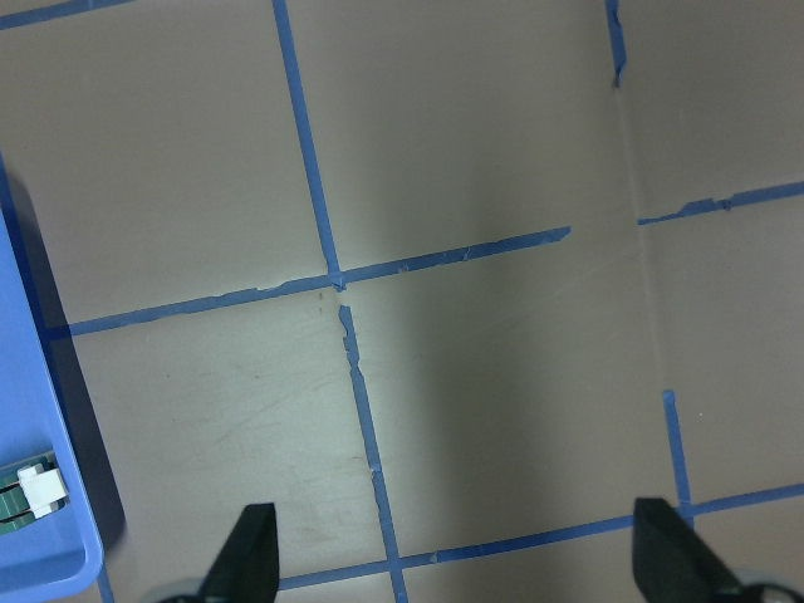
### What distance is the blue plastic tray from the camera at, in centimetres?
47.6 centimeters

